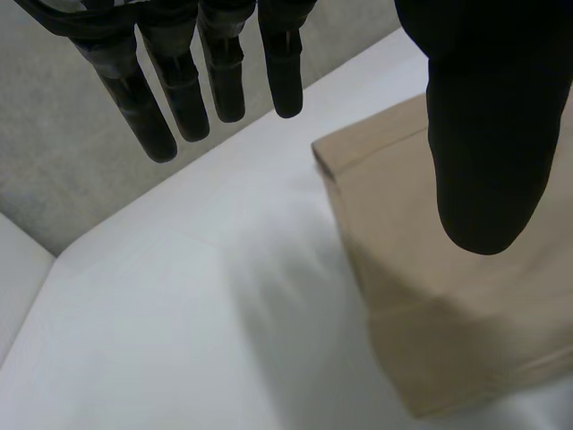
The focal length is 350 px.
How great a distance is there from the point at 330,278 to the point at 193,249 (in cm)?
17.7

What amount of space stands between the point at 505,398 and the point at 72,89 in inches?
24.32

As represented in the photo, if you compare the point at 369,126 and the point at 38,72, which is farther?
the point at 38,72

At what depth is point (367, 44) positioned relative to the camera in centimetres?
62.7

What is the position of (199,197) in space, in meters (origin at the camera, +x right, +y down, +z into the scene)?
(-0.118, -0.027, 0.471)

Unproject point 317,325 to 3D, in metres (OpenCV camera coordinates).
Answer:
(0.018, 0.065, 0.213)

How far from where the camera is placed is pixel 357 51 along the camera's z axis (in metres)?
0.627

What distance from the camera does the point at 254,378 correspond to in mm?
205

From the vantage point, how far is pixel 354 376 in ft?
0.582

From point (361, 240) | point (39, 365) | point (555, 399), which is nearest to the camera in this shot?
point (555, 399)

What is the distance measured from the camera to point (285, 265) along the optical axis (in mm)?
273

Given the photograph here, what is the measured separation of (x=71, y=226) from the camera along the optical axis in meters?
0.604

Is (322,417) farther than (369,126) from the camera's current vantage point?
No

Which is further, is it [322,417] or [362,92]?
[362,92]

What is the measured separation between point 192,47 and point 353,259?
0.464m

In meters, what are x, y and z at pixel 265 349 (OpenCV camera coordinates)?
(-0.014, 0.082, 0.218)

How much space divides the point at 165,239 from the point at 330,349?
0.933 feet

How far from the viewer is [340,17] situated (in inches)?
23.41

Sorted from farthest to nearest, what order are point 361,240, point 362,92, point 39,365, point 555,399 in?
point 362,92 → point 39,365 → point 361,240 → point 555,399

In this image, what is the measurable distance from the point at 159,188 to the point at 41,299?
23.3cm

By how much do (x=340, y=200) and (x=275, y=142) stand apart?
0.717 ft

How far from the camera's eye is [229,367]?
0.220 m

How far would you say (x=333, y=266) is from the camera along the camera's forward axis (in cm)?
24.7
